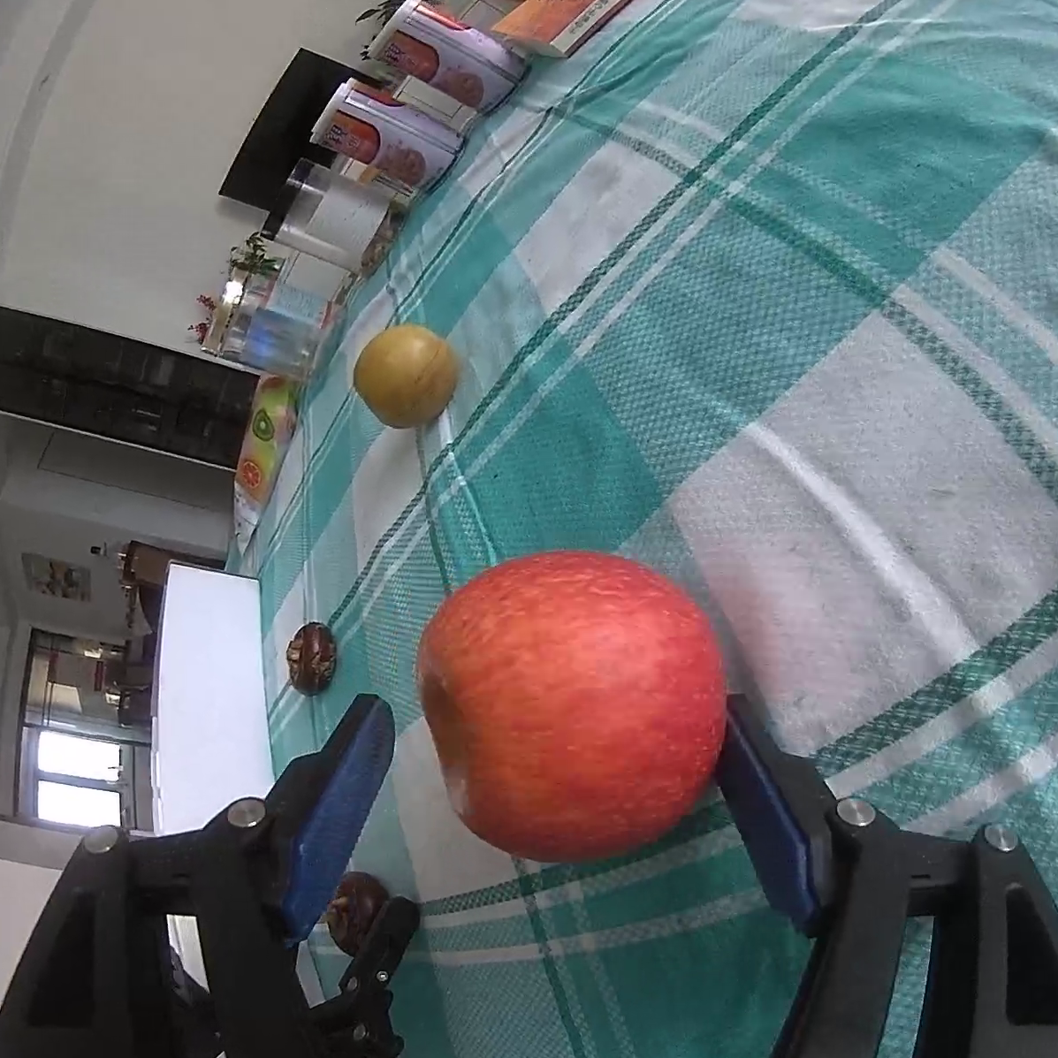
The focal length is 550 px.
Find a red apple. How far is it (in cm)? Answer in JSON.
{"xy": [571, 684], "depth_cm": 8.8}
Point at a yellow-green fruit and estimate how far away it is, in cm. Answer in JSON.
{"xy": [408, 369], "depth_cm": 22.4}
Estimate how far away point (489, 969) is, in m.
0.16
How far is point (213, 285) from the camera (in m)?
2.32
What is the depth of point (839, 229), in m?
0.11
